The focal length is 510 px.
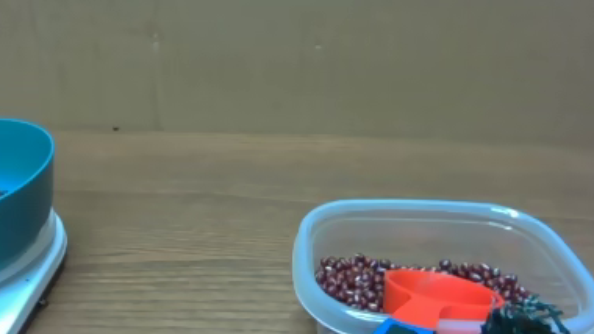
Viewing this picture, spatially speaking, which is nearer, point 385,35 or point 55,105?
point 385,35

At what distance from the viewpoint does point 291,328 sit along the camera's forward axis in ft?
1.14

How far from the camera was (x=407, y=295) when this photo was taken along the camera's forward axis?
288 mm

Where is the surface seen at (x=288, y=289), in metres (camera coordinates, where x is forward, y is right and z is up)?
(0.382, -0.008, -0.091)

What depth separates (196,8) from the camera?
56.4 cm

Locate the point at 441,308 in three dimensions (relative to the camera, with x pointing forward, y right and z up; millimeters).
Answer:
(272, 72, -72)

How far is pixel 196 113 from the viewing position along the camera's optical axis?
624 millimetres

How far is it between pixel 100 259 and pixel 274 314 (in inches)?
5.93

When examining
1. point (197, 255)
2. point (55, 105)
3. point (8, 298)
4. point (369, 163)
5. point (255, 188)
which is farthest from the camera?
point (55, 105)

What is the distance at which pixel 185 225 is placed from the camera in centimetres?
44.7

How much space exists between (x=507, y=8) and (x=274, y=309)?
0.41 meters

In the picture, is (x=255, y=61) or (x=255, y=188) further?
(x=255, y=61)

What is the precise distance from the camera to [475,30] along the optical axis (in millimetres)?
573

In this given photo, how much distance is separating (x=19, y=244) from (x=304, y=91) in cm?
37.4

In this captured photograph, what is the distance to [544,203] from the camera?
50.8cm

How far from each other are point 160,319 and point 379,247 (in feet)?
0.52

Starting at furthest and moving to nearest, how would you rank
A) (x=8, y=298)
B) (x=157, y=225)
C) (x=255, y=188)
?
1. (x=255, y=188)
2. (x=157, y=225)
3. (x=8, y=298)

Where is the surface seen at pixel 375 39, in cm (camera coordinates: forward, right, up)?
(57.8, 8.6, 14.3)

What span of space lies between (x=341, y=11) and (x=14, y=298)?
428mm

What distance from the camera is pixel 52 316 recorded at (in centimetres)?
34.2

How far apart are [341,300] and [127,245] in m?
0.20

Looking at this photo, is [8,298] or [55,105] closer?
[8,298]

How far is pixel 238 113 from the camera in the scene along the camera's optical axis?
2.043 ft
